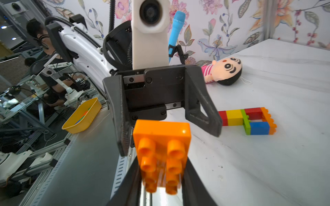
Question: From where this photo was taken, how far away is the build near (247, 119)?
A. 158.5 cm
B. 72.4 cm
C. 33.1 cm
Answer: C. 33.1 cm

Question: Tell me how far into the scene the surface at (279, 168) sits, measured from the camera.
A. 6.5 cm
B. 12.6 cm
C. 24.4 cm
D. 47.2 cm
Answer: C. 24.4 cm

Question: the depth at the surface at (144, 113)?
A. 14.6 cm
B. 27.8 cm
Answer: A. 14.6 cm

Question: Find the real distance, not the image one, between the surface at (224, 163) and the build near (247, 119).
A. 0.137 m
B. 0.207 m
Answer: A. 0.137 m

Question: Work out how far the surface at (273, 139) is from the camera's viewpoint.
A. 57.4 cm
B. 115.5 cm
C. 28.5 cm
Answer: C. 28.5 cm

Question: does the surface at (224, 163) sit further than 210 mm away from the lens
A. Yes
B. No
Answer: A. Yes

